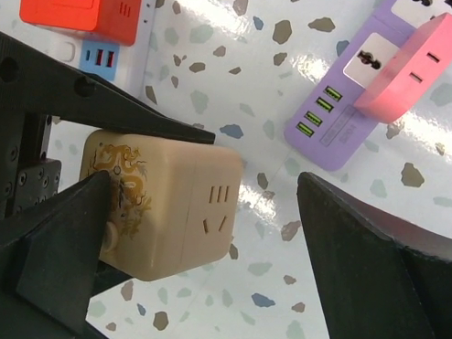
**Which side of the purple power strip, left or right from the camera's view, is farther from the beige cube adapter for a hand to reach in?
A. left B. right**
B. right

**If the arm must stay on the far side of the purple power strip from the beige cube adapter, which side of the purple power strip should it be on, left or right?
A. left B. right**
B. right

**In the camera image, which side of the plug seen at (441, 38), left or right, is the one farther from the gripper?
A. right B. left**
A. right

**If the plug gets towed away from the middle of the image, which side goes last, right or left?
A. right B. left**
B. left

